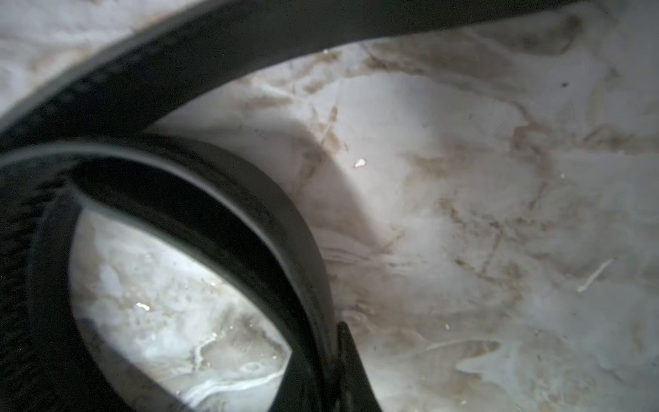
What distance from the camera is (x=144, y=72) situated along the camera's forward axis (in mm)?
71

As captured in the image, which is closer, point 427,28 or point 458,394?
point 427,28

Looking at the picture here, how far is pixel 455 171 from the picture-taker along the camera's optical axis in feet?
0.282

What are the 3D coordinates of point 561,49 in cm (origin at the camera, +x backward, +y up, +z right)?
(-7.9, 5.0, 8.1)

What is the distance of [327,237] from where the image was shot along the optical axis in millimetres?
89

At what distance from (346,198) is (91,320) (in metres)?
0.111

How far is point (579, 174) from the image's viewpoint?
88mm

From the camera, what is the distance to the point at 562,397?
0.361 ft

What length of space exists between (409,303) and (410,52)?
0.289 feet

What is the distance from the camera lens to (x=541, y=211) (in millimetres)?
91

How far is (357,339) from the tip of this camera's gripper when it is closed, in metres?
0.014

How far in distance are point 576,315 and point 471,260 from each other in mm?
57

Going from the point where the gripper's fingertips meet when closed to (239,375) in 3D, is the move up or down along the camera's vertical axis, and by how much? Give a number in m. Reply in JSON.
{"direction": "down", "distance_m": 0.018}

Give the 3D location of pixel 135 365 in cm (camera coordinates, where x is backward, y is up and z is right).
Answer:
(-9.7, -6.3, -7.9)

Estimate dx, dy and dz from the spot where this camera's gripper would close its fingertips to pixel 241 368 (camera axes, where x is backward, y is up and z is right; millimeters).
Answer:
(-4, -15, -36)

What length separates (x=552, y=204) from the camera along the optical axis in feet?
0.296

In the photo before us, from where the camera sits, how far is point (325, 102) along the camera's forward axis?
79mm

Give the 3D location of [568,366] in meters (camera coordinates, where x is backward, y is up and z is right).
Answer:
(-0.106, -0.070, 0.113)

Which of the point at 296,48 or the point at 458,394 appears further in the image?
the point at 458,394

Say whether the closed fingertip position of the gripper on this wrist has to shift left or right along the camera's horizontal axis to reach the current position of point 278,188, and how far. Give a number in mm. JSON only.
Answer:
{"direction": "left", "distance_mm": 17}

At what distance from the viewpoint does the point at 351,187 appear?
0.280ft

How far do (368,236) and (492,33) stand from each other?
7.7 cm

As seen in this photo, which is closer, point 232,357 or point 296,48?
point 296,48

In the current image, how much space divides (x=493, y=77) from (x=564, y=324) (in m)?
0.104

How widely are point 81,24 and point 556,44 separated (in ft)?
0.509
